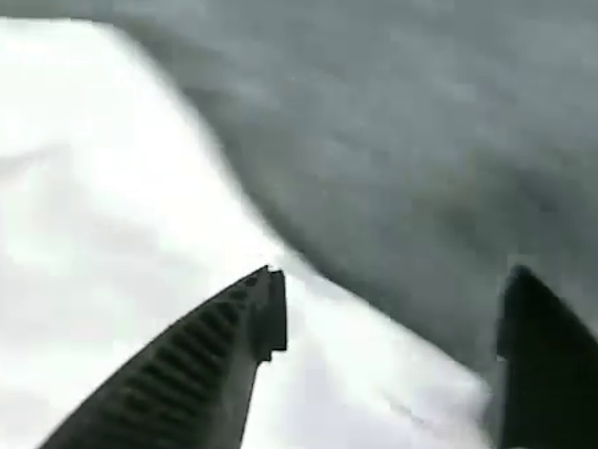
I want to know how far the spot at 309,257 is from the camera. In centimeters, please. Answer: The depth is 13.9 centimeters.
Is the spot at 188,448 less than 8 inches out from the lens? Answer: Yes.
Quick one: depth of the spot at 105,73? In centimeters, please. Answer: The camera is 12.2 centimeters from the spot at 105,73.
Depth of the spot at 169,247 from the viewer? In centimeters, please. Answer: It's 14.6 centimeters away.
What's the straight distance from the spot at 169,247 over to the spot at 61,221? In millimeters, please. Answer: 27 millimeters or so.
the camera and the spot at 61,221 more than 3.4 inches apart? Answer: Yes.
